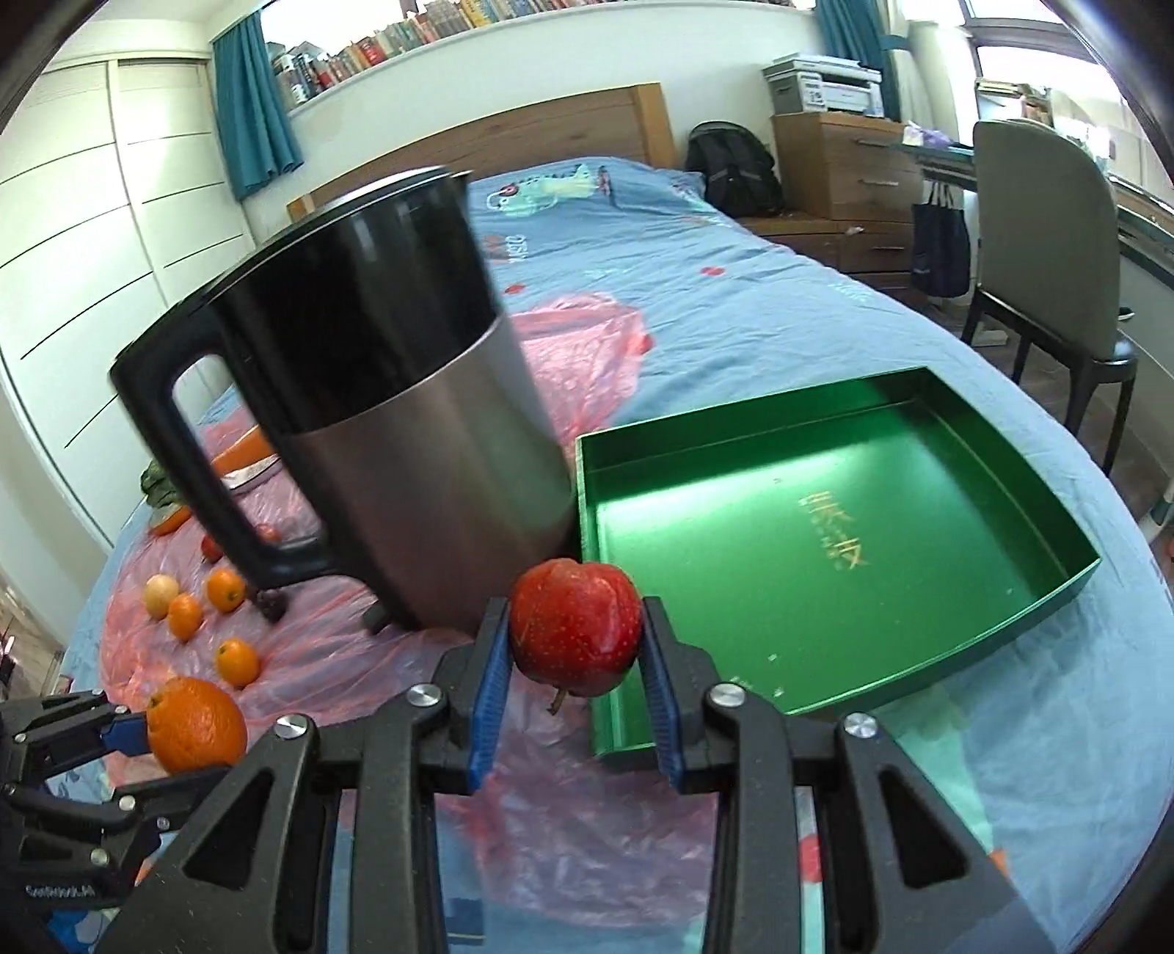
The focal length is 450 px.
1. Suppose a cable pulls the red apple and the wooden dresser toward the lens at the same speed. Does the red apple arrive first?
yes
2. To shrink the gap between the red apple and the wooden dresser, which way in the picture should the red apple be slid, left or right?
right
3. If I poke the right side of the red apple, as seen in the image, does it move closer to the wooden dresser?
no
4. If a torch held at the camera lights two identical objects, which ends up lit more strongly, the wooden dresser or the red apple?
the red apple
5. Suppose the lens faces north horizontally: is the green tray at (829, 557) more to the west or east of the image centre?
east
